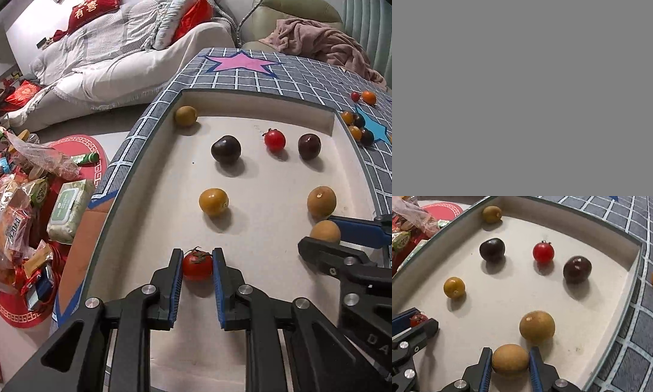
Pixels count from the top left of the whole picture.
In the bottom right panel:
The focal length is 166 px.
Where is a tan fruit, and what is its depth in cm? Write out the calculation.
Position in the image: (510, 360)
Opposite edges: (510, 343), (510, 375)
Apparent size = 375 − 343 = 32 px
Real size ≈ 2.2 cm
Depth = focal length × real size ÷ apparent size = 166 × 2.2 ÷ 32 = 11.4 cm
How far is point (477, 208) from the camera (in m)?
0.193
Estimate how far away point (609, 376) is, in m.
0.113
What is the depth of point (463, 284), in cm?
15.5
